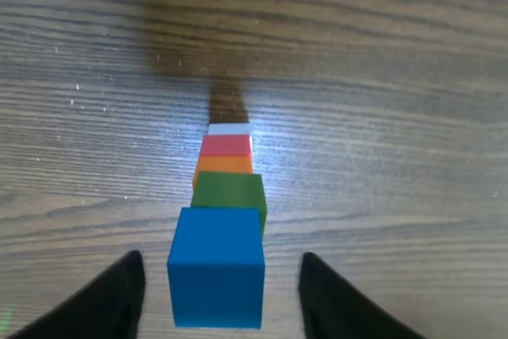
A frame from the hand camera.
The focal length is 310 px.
lateral gap from the fingertips to the blue cube @ (216, 266) = 0.001 m to the left.
gripper lateral delta to the orange cube @ (235, 164) = 0.006 m to the right.
hand move to the green cube @ (225, 189) = 0.001 m to the right, 0.013 m up, 0.027 m forward.
the orange cube @ (235, 164) axial distance ahead of gripper = 0.052 m.
